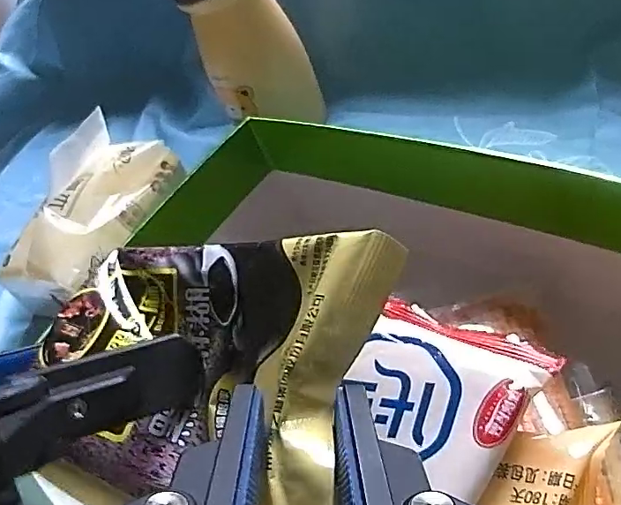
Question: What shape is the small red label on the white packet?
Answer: The small red label is oval.

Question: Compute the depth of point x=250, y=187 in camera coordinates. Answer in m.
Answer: Somewhere near 0.280 meters.

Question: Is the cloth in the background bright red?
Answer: No, it's blue.

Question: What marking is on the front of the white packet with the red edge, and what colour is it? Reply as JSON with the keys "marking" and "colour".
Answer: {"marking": "large character inside an outlined frame", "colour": "blue"}

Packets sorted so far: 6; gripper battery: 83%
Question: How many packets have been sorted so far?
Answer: 6 packets

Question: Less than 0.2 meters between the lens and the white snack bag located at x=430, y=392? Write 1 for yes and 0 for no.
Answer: 1

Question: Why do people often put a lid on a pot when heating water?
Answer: A lid keeps heat and steam in, so the water boils sooner.

